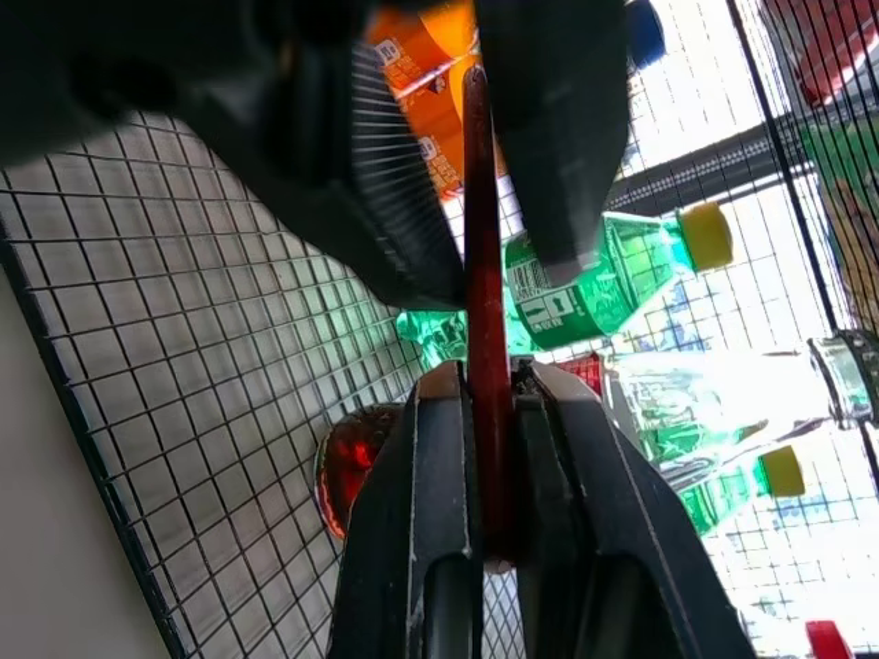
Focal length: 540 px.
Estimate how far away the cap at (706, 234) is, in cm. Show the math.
Physical size ≈ 2.8 cm
Edge pixels: (697, 206), (718, 267)
Apparent size = √((718 − 697)² + (267 − 206)²) = 65 px
Depth = focal length × physical size ÷ apparent size = 540 × 2.8 ÷ 65 = 23.3 cm
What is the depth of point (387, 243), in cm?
7.0
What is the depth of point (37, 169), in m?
0.14
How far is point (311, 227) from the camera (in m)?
0.07
